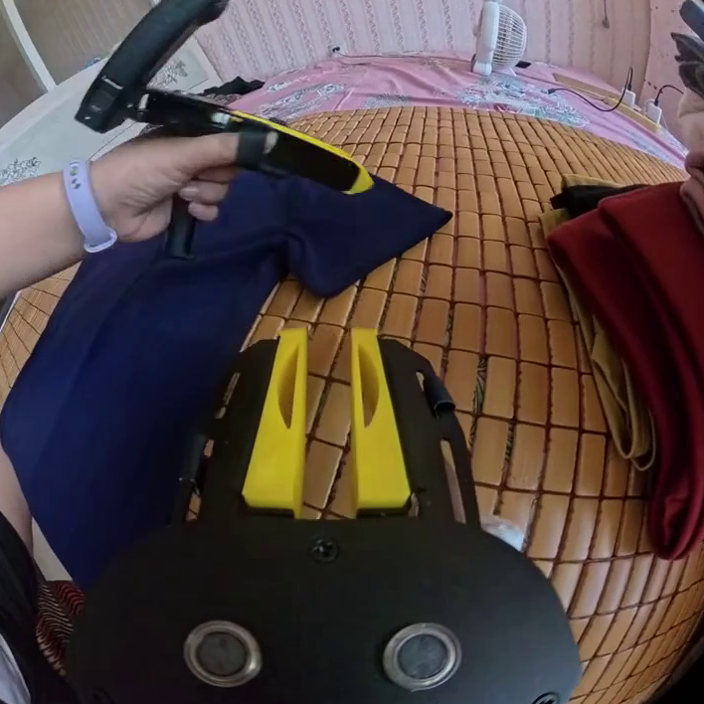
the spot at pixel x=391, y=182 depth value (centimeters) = 28.6
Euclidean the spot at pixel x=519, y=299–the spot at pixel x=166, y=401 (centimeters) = 29.2
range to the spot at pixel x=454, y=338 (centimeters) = 18.7
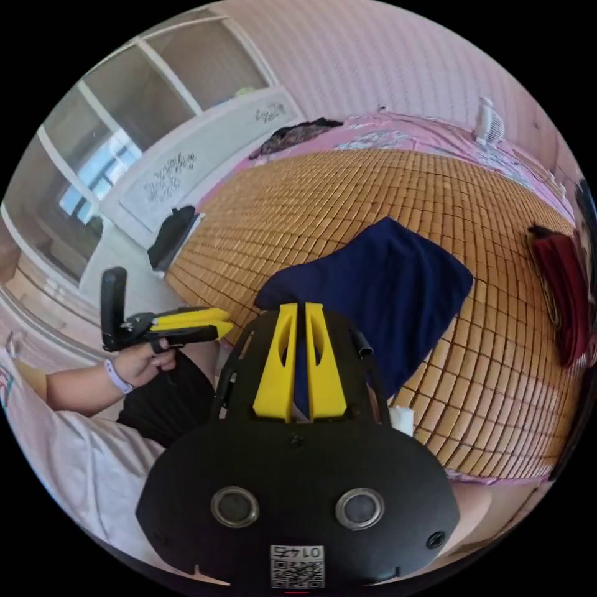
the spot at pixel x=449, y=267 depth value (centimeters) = 20.8
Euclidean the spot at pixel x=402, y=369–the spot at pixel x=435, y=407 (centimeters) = 7.1
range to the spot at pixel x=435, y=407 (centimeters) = 16.1
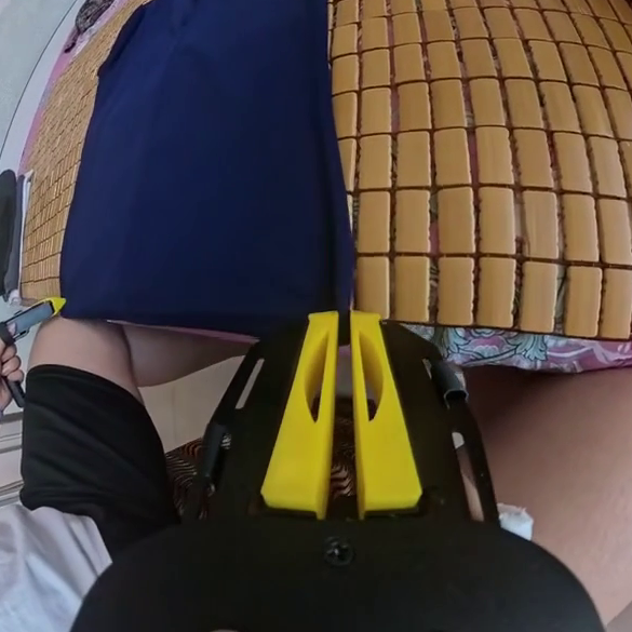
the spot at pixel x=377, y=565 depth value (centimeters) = 4.1
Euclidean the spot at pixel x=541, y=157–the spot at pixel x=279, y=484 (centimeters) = 20.0
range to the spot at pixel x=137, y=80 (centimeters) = 31.8
